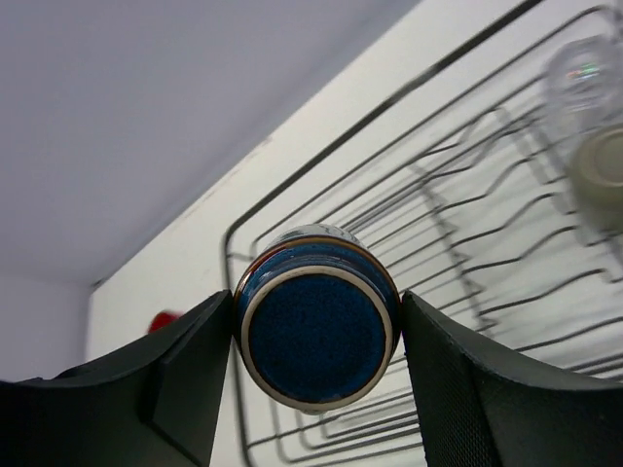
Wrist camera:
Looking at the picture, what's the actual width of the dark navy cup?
That'd be about 5.7cm.
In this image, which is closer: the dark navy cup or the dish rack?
I'd say the dark navy cup.
